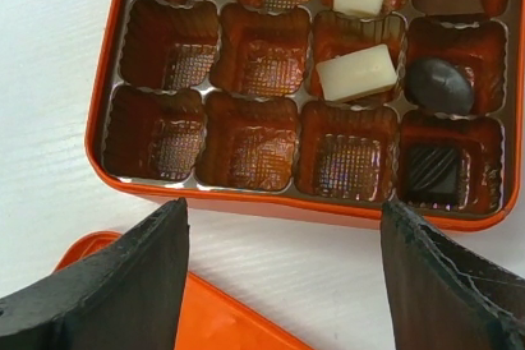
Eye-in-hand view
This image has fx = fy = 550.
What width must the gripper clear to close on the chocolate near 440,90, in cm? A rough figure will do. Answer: 3 centimeters
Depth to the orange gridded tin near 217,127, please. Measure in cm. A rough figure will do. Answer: 26 centimeters
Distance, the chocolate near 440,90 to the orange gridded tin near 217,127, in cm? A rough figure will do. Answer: 11 centimeters
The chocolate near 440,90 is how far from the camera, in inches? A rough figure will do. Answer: 10 inches
